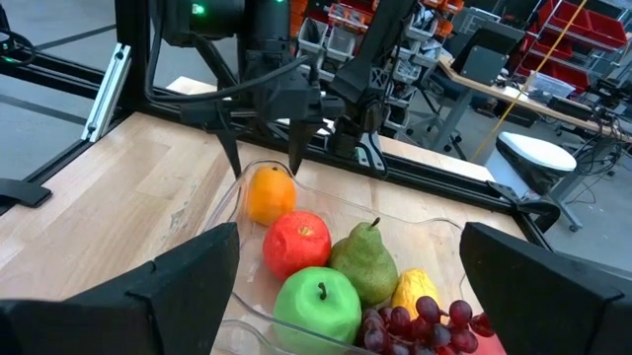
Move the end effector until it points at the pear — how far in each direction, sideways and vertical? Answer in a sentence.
The move is 3.1 cm to the right and 13.0 cm down.
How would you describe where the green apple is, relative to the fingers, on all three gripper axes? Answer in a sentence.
The move is 1.2 cm to the left, 13.3 cm down and 11.2 cm forward.
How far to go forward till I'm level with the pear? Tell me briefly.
Something like 17.5 cm.
